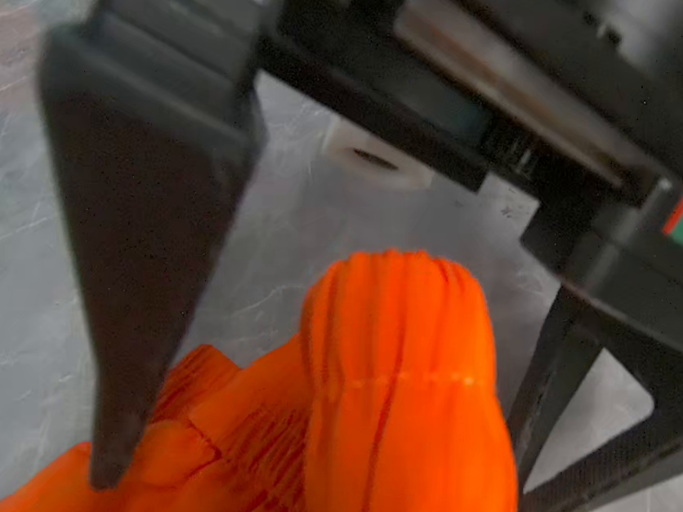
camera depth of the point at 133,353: 8 cm
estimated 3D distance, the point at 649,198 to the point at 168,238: 6 cm
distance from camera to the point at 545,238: 8 cm
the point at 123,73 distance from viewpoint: 7 cm
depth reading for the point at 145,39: 7 cm
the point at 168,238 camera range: 7 cm
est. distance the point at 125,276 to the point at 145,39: 3 cm
